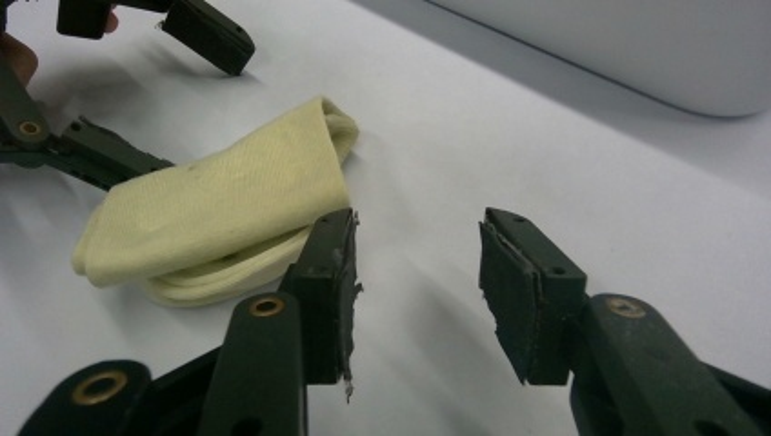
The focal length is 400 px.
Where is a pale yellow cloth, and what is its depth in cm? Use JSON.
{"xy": [199, 227], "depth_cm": 12.5}
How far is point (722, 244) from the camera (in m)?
0.136
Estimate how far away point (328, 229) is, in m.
0.091
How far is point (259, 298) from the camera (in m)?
0.070
